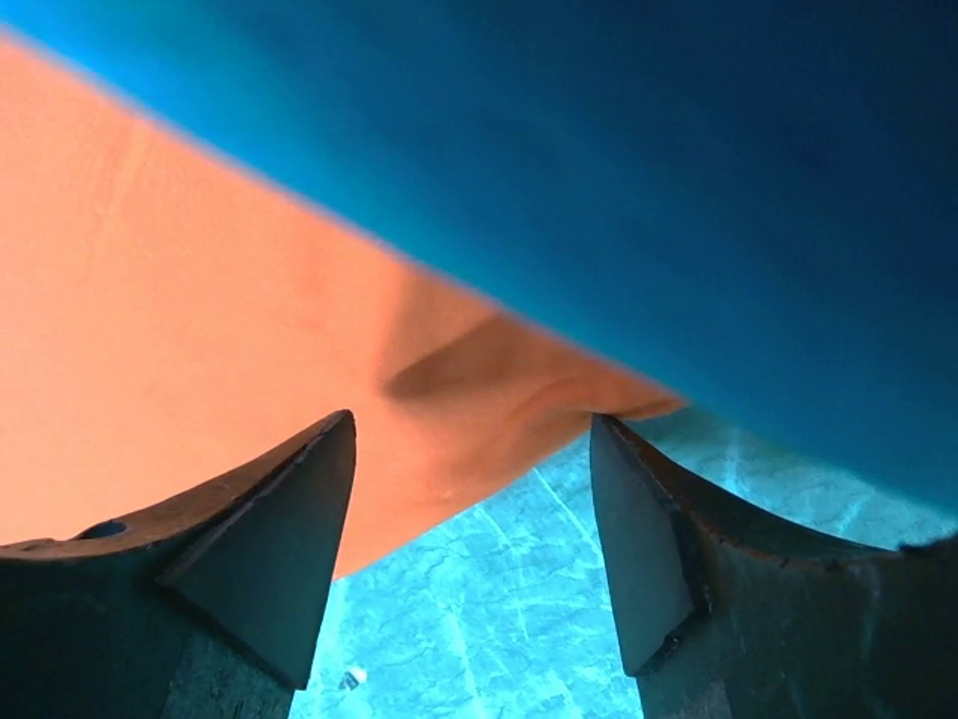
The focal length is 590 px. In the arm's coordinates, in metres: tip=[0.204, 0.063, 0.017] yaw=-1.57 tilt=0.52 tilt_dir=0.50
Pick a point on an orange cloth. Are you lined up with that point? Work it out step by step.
Orange cloth: at (190, 315)
Where the gripper would land: (482, 408)
Offset right in the image ≈ -0.088 m
Offset up in the image ≈ 0.019 m
Image right, in the arm's axes = (cos(yaw), sin(yaw)) = (cos(-1.57), sin(-1.57)) = (0.001, -1.000)
Image up, in the arm's axes = (-sin(yaw), cos(yaw)) = (1.000, 0.001)
Move = offset right · image right + offset up · image up = -0.088 · (0.001, -1.000) + 0.019 · (1.000, 0.001) = (0.019, 0.088) m
Goal = tip + move = (0.204, 0.063) + (0.019, 0.088) = (0.223, 0.151) m
Length of the move = √(0.019² + 0.088²) = 0.090 m
Lined up (within 0.02 m)? 0.090 ≥ 0.02, so no
